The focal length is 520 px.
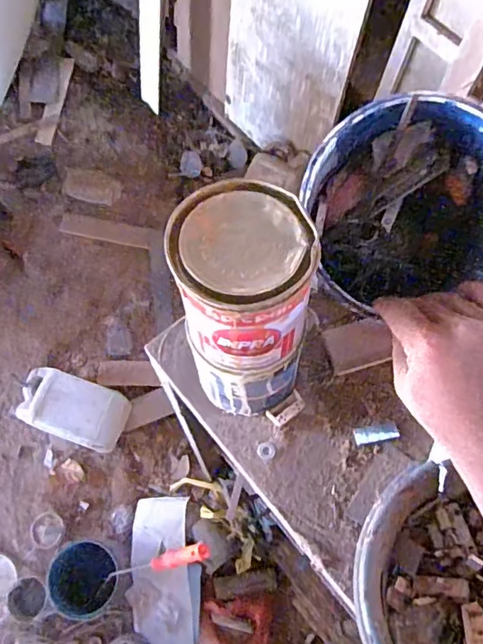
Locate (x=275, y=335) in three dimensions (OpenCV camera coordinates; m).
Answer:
(0.026, 0.011, 0.406)

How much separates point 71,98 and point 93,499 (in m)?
1.587

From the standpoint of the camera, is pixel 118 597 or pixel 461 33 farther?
pixel 118 597

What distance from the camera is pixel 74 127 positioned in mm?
2084

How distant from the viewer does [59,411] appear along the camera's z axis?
154.6 centimetres

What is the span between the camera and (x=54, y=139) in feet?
6.753

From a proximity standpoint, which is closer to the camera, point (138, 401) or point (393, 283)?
point (393, 283)

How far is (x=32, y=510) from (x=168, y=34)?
1792 millimetres

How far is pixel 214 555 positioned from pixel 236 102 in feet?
4.868

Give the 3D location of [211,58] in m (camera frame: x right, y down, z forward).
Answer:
(-0.110, -0.944, 1.927)

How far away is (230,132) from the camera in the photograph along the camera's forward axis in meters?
2.016

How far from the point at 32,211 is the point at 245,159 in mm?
794

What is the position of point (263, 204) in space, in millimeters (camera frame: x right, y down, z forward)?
(16, -86, 390)

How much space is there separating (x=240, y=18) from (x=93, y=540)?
5.289 feet

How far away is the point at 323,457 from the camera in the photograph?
0.549 m

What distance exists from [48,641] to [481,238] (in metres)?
1.456

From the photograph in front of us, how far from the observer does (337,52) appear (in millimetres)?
1426

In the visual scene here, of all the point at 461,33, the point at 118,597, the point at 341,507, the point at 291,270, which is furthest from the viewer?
the point at 118,597

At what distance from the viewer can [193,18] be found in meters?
1.954

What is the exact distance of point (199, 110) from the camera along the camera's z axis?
2120mm

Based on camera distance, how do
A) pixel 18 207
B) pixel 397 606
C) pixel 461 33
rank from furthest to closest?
pixel 18 207 > pixel 461 33 > pixel 397 606

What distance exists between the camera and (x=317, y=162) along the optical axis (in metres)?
0.441
